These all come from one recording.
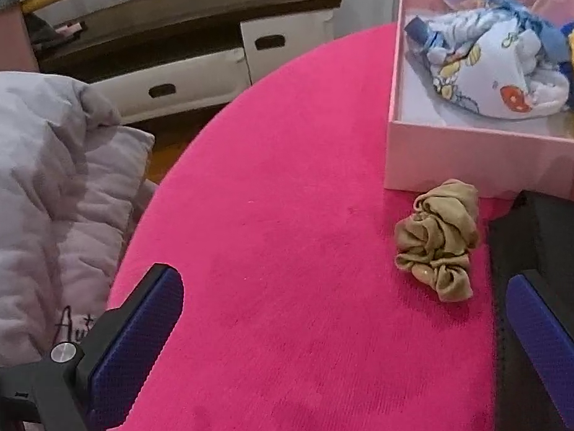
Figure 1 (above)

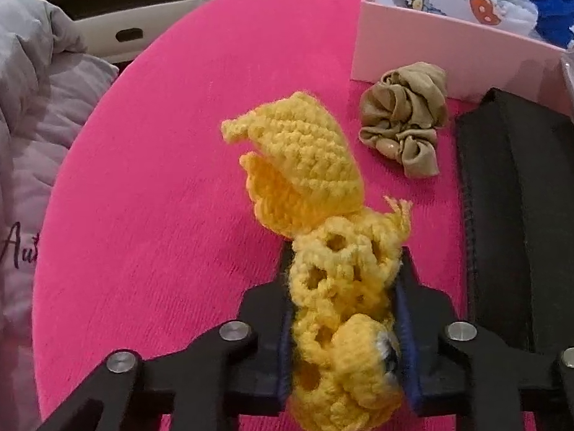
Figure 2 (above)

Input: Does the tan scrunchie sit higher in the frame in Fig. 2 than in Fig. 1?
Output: yes
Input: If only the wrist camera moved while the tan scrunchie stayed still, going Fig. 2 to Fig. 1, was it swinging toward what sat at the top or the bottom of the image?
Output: the top
